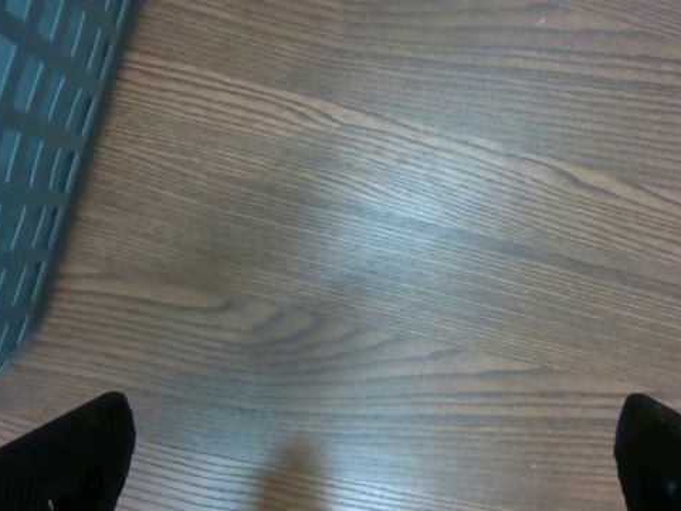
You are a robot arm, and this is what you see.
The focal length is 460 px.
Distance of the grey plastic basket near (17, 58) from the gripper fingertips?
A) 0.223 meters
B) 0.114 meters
A
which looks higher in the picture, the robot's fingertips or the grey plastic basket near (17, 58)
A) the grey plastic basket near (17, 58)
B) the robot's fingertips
A
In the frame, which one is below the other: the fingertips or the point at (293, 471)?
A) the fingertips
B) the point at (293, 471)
B
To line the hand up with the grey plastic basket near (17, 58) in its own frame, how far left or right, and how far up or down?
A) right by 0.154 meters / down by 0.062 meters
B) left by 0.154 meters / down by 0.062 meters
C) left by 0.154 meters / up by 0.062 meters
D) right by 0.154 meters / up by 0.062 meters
C
